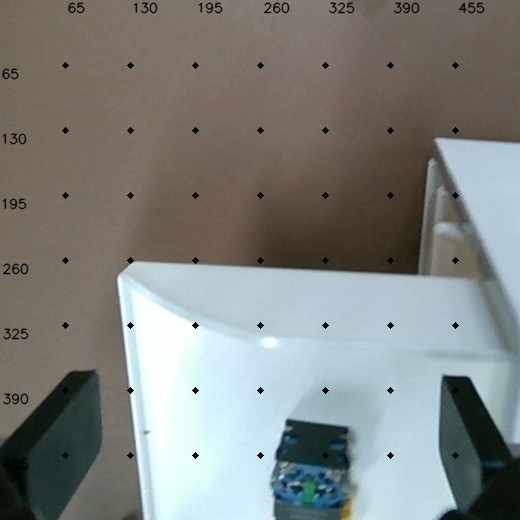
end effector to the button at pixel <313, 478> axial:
3 inches
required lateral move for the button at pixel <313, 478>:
Right
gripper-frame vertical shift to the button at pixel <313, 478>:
Down by 4 inches
